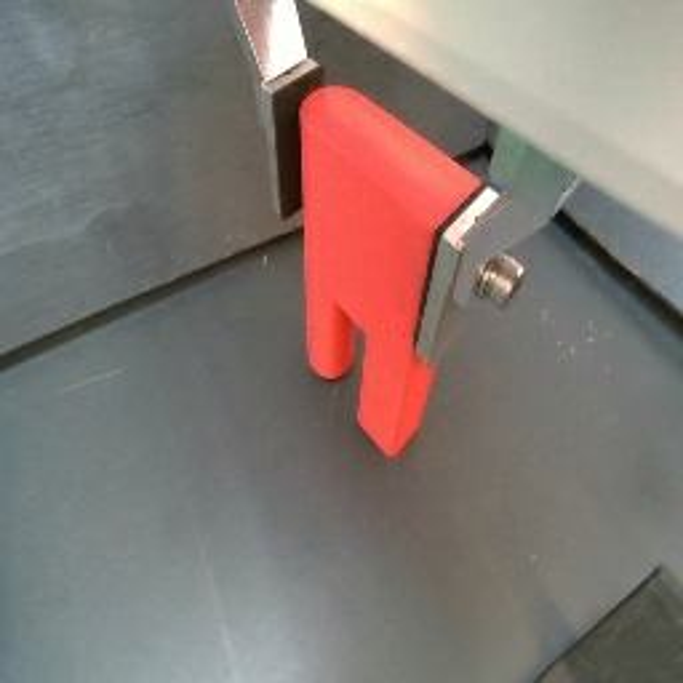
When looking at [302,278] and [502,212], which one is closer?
[502,212]

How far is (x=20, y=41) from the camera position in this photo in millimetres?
204

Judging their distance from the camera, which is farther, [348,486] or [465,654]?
[348,486]

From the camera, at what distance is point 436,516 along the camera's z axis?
176mm

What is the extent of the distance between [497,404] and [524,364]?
0.026 m

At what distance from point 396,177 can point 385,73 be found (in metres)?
0.177

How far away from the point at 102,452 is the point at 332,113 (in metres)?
0.153

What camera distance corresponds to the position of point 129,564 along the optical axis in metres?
0.167

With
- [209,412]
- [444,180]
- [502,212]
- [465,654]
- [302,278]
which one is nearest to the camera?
[502,212]

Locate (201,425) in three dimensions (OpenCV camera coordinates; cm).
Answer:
(-6.3, 2.9, 19.9)

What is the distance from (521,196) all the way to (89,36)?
22.8 centimetres

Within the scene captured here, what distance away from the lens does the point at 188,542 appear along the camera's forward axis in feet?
0.563

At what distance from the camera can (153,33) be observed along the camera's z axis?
224 millimetres

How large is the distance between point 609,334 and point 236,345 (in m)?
0.202

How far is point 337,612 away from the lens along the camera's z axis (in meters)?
0.158

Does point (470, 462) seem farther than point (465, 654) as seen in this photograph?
Yes

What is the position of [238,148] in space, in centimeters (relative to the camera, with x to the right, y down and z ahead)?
(-5.5, -8.6, 24.3)

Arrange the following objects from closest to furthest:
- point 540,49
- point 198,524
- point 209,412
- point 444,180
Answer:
point 540,49 < point 444,180 < point 198,524 < point 209,412

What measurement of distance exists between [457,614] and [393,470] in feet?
0.163

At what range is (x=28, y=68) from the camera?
0.206 m

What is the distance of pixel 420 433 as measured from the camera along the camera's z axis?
0.196 meters

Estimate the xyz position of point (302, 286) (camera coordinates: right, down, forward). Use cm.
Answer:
(-1.8, -2.5, 24.5)

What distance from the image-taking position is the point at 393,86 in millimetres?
274
